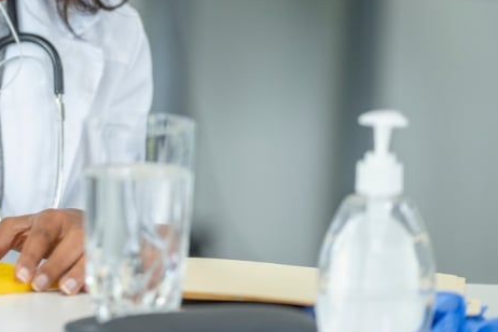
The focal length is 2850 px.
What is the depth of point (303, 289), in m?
1.785
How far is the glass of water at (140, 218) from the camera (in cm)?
163.5
